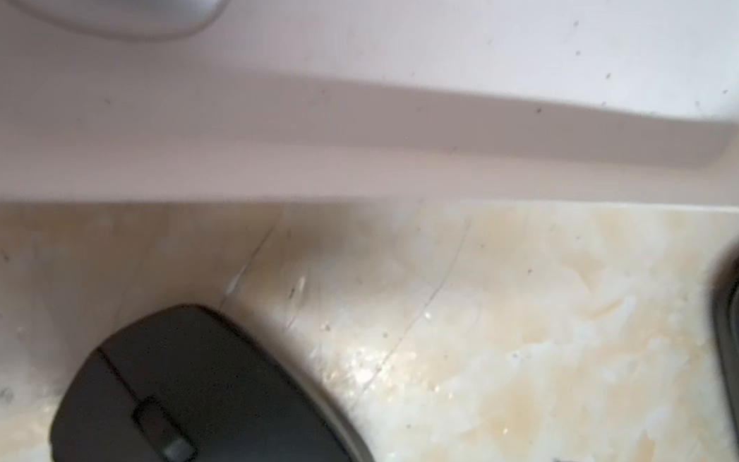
Q: Would you say point <322, 382> or point <202, 374> is farther from the camera?
A: Point <322, 382>, I'd say.
Q: Is point <176, 387> farther from the camera than point <430, 367>, or is it the other way around?
A: Point <430, 367> lies farther out.
Q: Estimate, in the real 3D scene, the distance from point <430, 367> to point <644, 6>. Use cm.
A: Looks like 13.3 cm.
Q: Can you tell me whether point <663, 371> or point <644, 6> is closer to the camera?
A: Closer: point <644, 6>
Q: What is the depth value of point <469, 73>? Use cm.
A: Around 14.5 cm.
